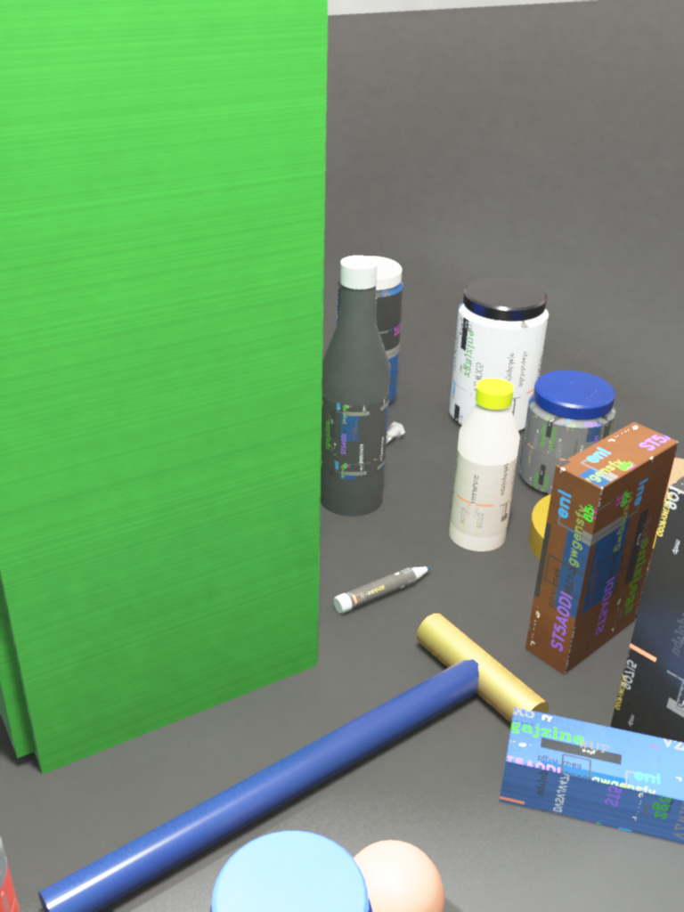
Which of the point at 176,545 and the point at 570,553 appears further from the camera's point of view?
the point at 570,553

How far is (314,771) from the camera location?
606 millimetres

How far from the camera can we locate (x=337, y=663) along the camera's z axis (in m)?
0.717

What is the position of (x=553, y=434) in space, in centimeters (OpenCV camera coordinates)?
(19.2, -2.0, 87.5)

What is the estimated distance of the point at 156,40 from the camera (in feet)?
1.459

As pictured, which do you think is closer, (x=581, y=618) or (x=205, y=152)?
(x=205, y=152)

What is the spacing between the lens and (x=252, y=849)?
0.467 meters

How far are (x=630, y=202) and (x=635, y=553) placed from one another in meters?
1.175

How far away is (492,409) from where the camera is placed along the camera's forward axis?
2.542ft

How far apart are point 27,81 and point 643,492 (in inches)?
18.45

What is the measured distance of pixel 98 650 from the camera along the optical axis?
1.966 feet

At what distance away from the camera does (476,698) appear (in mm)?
690

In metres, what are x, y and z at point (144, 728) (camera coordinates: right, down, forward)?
(-0.134, 0.184, 0.652)

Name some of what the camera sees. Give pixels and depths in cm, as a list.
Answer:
- jar [498, 342]: 94.6 cm
- bottle [484, 468]: 79.3 cm

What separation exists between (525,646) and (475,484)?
14.4cm

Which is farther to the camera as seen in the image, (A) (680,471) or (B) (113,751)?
(A) (680,471)

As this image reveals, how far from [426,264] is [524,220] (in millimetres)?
285

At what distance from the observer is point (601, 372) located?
113.8 cm
